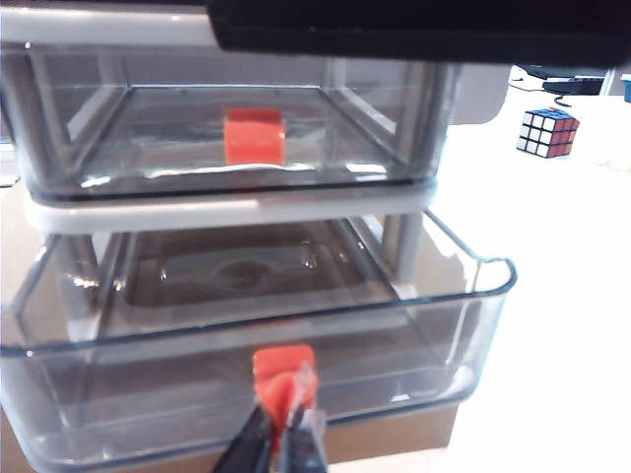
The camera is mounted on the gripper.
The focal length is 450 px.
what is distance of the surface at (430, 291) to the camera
~20 cm.
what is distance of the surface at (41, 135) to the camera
~13 cm.
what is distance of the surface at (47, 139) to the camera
~13 cm.
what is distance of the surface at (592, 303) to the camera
~35 cm.
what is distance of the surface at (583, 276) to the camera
~39 cm.
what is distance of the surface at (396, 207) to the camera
~15 cm.
